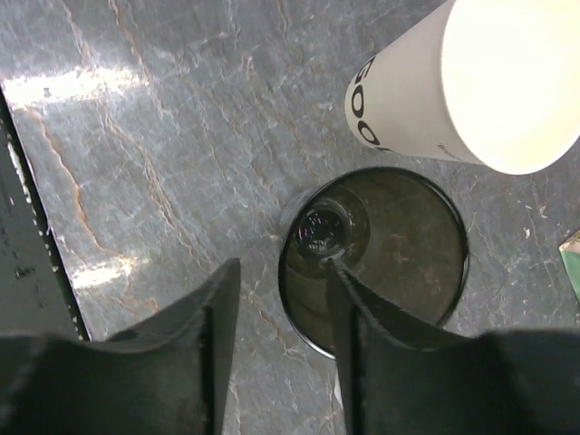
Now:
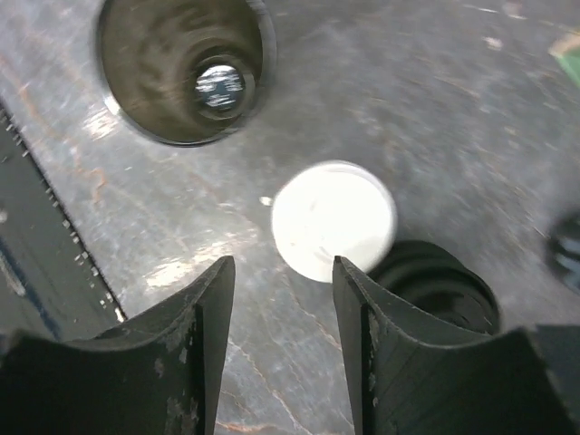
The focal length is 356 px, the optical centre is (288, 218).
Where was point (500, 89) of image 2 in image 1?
[525, 268]
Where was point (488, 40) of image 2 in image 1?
[526, 230]
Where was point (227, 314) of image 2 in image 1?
on the gripper
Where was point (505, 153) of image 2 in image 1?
[518, 319]
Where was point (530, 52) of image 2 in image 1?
[546, 244]
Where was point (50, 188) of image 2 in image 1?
[76, 317]
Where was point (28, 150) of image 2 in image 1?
[61, 265]
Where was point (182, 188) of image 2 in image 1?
[250, 330]
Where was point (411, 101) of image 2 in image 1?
[468, 269]
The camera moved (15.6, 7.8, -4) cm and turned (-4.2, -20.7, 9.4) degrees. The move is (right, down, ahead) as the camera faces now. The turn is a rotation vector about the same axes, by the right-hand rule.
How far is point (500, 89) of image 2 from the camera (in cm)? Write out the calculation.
Same point in image 1: (525, 268)
Lens distortion: small
Corrected for the turn = (525, 268) rotated by (4.2, 20.7, -9.4) degrees = (788, 188)
Parallax in x = 788 - 500 = 288 px
Pixels from centre = 788 - 288 = 500 px
Depth = (focal length * move right - pixels from centre * move ahead) / parallax = (356 * 15.6 - 500 * (-4)) / 288 = (5553.6 - (-2000)) / 288 = 7553.6 / 288 = 26.2 cm
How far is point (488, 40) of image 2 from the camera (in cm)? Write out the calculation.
Same point in image 1: (526, 230)
Lens distortion: small
Corrected for the turn = (526, 230) rotated by (4.2, 20.7, -9.4) degrees = (784, 133)
Parallax in x = 784 - 488 = 296 px
Pixels from centre = 784 - 288 = 496 px
Depth = (focal length * move right - pixels from centre * move ahead) / parallax = (356 * 15.6 - 496 * (-4)) / 296 = (5553.6 - (-1984)) / 296 = 7537.6 / 296 = 25.5 cm
